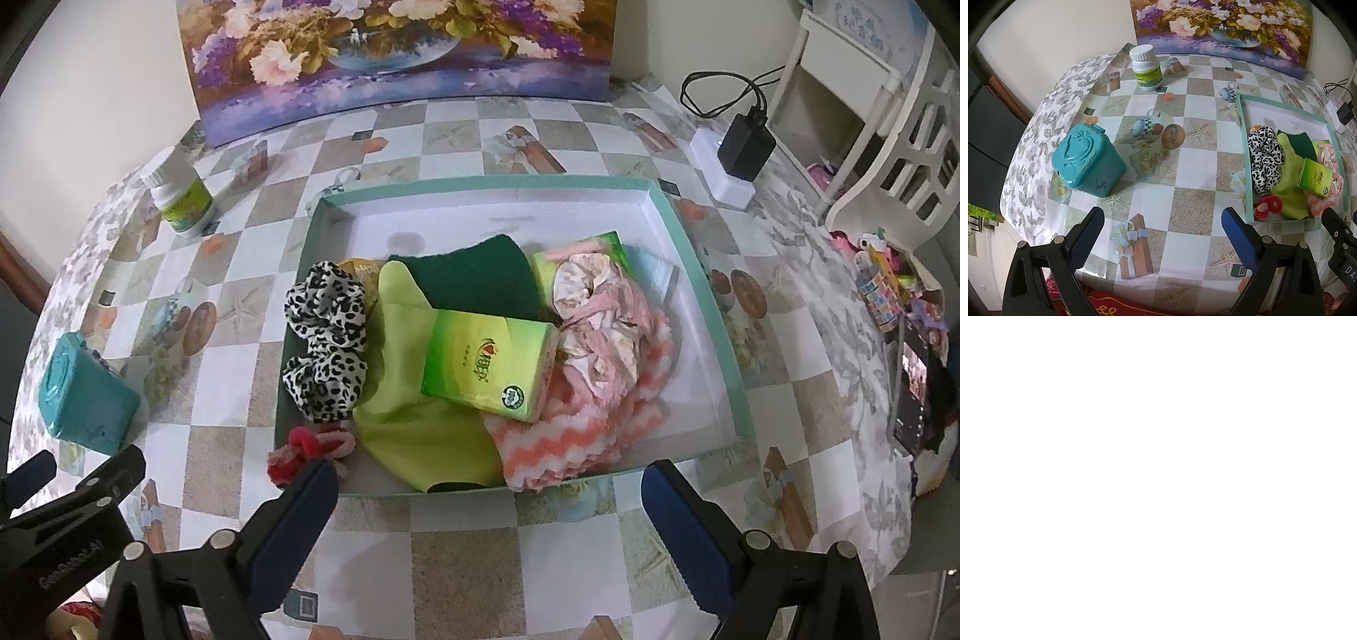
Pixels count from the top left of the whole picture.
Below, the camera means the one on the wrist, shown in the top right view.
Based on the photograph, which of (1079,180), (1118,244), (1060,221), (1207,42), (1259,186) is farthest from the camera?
(1207,42)

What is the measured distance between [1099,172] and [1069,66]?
2.395 ft

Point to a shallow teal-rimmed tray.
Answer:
(1241, 114)

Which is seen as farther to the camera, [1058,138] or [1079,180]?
[1058,138]

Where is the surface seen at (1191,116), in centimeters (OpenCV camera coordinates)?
(5.5, -9.4, 26.5)

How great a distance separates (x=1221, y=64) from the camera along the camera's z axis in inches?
12.73

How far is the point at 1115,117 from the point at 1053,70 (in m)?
0.70

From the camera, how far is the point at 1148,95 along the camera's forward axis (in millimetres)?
305

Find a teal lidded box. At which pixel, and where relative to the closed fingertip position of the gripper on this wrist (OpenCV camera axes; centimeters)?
[1084,158], offset (-9.0, -4.5, 2.9)

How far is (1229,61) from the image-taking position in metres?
0.33

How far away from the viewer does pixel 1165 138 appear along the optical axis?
0.26 m

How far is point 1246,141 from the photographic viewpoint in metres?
0.20

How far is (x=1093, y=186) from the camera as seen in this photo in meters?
0.18

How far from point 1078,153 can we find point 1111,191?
3.64 inches

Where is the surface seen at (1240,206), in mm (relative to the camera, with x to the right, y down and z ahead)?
(115, 57, 193)

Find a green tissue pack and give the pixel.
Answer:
(1314, 177)

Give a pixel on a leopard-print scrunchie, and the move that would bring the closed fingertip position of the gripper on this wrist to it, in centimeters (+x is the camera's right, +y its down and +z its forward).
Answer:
(1266,158), offset (15.3, -4.8, 4.9)

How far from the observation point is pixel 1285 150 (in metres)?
0.18

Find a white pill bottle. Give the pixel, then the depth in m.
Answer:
(1145,68), 0.250 m

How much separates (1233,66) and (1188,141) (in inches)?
11.55

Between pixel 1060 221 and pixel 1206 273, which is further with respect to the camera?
pixel 1060 221

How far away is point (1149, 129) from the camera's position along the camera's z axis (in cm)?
26.6
